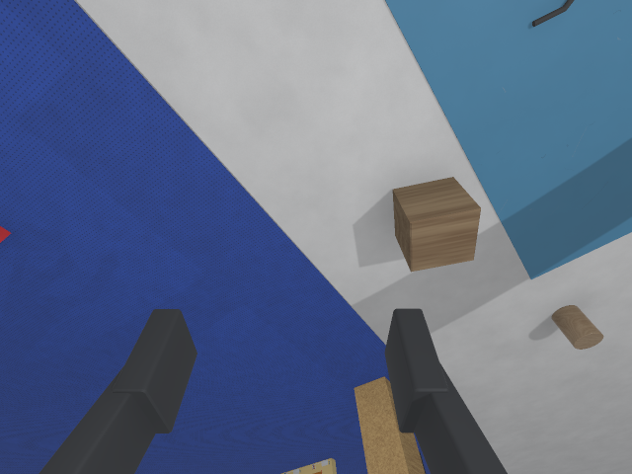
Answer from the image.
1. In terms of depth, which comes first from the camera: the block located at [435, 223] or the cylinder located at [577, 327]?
block
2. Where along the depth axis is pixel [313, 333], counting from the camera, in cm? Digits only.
167.9
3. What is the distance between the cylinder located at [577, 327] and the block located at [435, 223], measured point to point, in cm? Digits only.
31.4
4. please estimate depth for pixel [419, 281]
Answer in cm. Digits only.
39.6
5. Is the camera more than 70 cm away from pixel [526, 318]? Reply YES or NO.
NO
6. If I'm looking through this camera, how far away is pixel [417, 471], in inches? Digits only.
66.8
